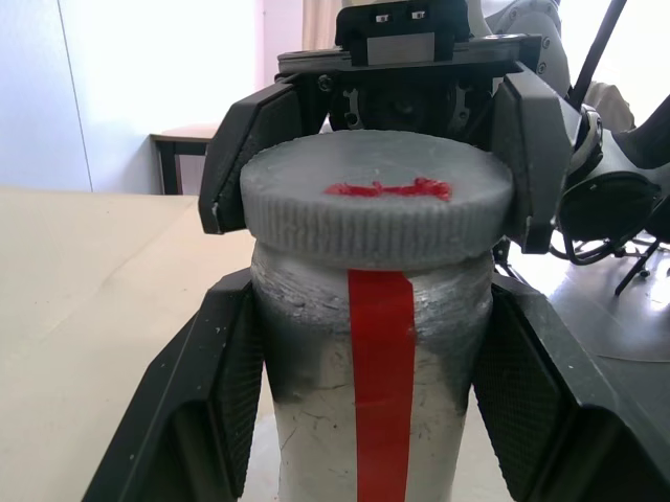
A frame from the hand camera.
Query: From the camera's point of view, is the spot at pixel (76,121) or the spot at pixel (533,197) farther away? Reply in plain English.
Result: The spot at pixel (76,121), I'd say.
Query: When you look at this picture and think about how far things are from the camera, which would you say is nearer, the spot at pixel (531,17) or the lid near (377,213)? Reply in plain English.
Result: That's the lid near (377,213).
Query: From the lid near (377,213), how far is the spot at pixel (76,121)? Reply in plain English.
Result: I get 1021 millimetres.
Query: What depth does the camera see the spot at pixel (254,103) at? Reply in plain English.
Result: Somewhere near 92 millimetres.
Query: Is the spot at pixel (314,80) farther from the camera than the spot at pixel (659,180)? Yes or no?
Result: No.
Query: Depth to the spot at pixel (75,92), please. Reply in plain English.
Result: Around 855 millimetres.
